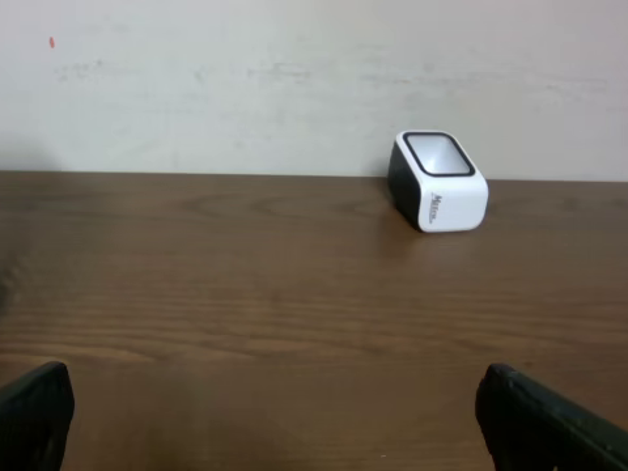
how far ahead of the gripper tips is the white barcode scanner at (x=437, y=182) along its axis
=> about 38.8 cm
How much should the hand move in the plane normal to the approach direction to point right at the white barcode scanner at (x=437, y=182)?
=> right by 18.4 cm / down by 8.4 cm
